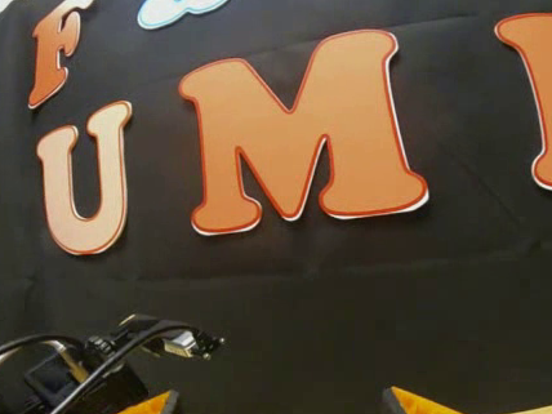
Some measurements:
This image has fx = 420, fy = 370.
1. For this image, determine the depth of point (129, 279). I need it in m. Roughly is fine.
That's 0.74 metres.
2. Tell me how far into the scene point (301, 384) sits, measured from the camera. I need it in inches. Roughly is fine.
Estimated at 24 inches.
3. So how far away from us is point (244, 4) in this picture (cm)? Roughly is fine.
Estimated at 68 centimetres.
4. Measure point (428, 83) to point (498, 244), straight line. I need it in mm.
About 273 millimetres.
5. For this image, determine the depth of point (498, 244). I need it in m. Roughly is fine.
Somewhere near 0.50 metres.
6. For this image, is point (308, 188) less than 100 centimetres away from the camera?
yes
